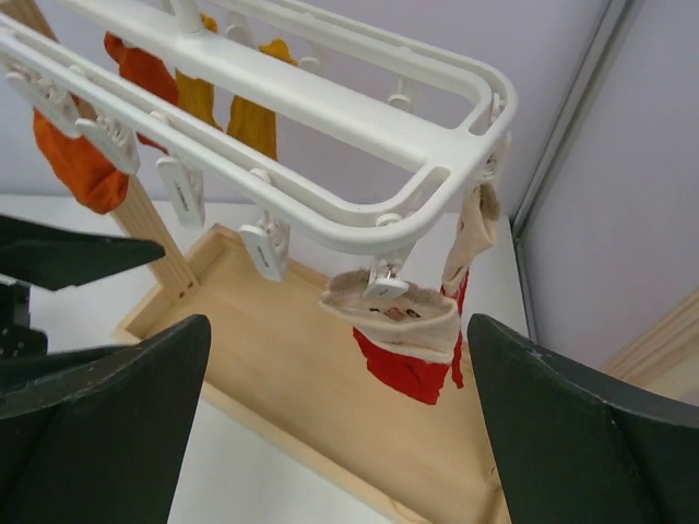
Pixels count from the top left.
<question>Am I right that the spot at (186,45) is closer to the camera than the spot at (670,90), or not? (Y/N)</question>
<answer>Y</answer>
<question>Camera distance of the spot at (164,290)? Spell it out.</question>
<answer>sixty-five centimetres</answer>
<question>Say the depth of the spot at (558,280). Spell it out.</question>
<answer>sixty-one centimetres</answer>
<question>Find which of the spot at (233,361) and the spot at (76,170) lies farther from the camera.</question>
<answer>the spot at (233,361)</answer>
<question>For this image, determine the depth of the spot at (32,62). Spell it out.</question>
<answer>twenty-two centimetres</answer>
